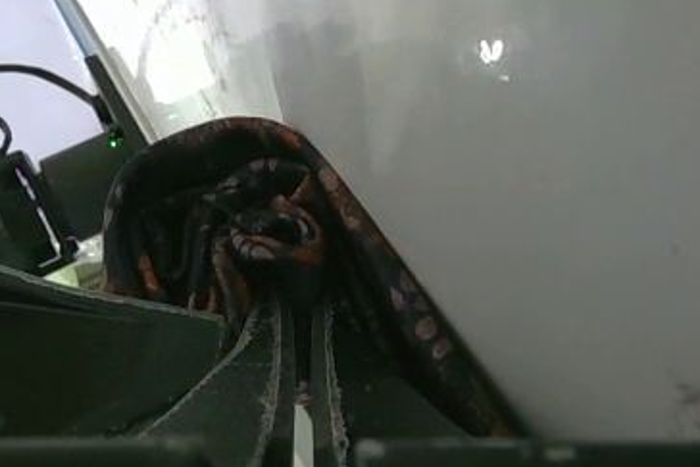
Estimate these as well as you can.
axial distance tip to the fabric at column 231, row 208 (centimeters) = 0.8
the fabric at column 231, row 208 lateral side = left
